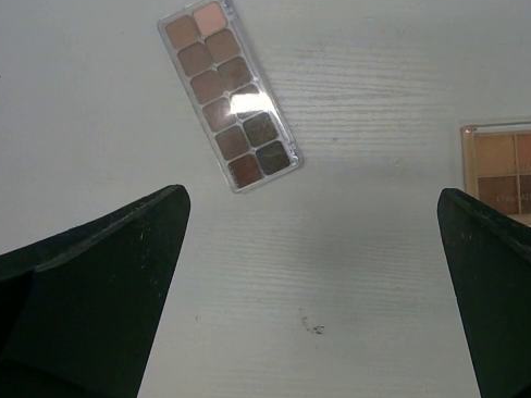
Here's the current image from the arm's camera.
If the wrist camera rolled 180 degrees about its lens axis, on which side of the square brown palette at pixel (517,170) would the long nude eyeshadow palette at pixel (230,92) appear, left or right?
right
If a robot that mixes up left and right were told to grab the one on the right in this view, which of the square brown palette at pixel (517,170) or the long nude eyeshadow palette at pixel (230,92) would it grab?
the long nude eyeshadow palette
If this photo were turned upside down, which would then appear higher in it: the square brown palette at pixel (517,170) or the long nude eyeshadow palette at pixel (230,92)?
the square brown palette
